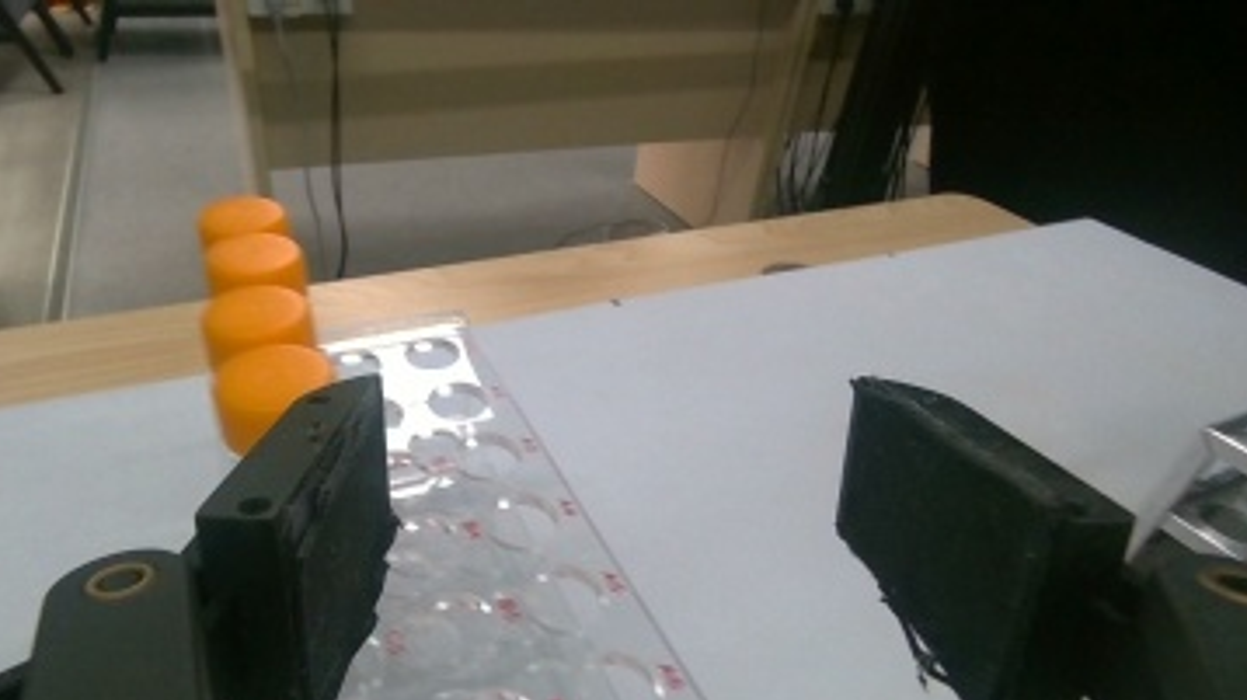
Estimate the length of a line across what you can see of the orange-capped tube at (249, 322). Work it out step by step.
True span ≈ 1.9 cm
Edges: (205, 330), (307, 312)
Span in the image = √((307 - 205)² + (330 - 312)²) = 104 px
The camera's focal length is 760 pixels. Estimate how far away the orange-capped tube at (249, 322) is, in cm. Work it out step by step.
Distance = focal length × true span / span in the image = 760 × 1.9 / 104 = 13.9 cm
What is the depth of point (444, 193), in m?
2.214
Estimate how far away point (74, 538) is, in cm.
25.3
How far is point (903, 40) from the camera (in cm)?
129.9
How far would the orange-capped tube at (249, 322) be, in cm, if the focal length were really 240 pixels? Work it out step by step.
Distance = focal length × true span / span in the image = 240 × 1.9 / 104 = 4.4 cm
